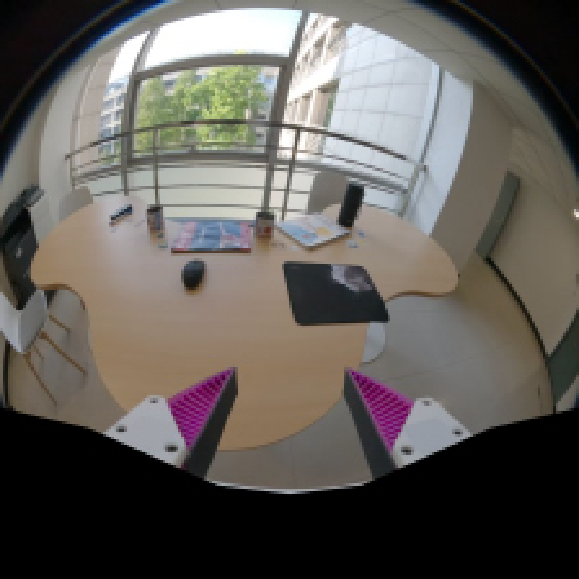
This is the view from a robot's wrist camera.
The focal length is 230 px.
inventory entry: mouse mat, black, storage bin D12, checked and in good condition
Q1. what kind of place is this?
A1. it looks like an office or meeting room with a big window.

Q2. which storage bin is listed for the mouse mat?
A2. the mouse mat is listed under bin D12.

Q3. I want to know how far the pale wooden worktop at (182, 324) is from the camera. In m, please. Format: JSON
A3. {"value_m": 0.489}

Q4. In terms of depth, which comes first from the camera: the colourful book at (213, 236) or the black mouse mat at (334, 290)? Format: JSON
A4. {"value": "black mouse mat"}

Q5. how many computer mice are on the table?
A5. there's one computer mouse on the table.

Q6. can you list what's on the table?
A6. a mouse, a mouse mat, a couple of books or magazines, two cups or cans, a black cylinder and some small bits

